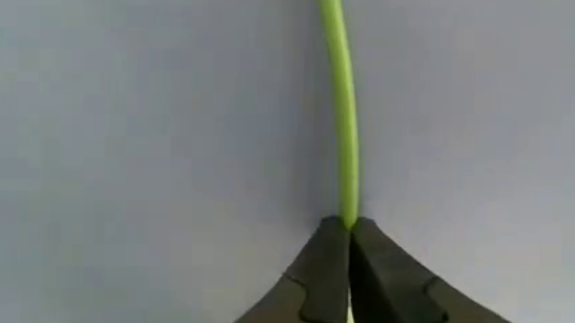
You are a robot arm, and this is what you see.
1. I want to know how far the thin green stem at (341, 68) is from the camera. (Unit: millimeters)
96
2. From the camera's point of view, is the spot at pixel (364, 255) more than 170mm away?
No.
3. From this vantage point, how far off is the spot at pixel (244, 247) (millimeters)?
115
4. From where this photo was taken, how far away is the spot at pixel (419, 80) (millimeters)?
97
5. How far back from the lens is the spot at pixel (473, 121) (millimeters)?
100
6. distance camera the spot at pixel (572, 148)
(Unit: millimeters)
101
7. Give me the range from the camera to the spot at pixel (42, 0). (Unit: millimeters)
95
